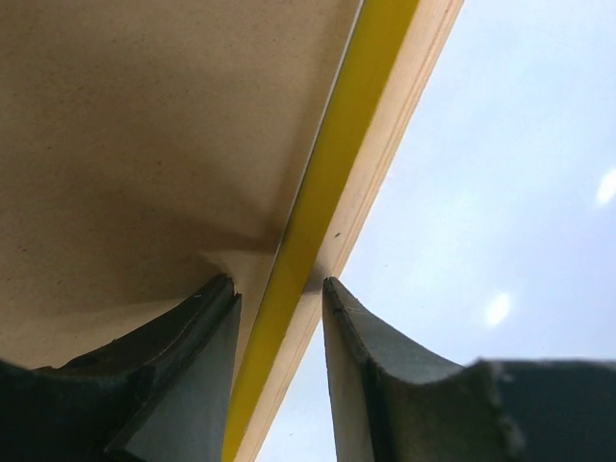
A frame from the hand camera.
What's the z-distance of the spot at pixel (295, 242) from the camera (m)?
~0.148 m.
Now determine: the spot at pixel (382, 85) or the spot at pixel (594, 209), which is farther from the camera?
The spot at pixel (594, 209).
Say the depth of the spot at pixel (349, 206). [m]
~0.147 m.
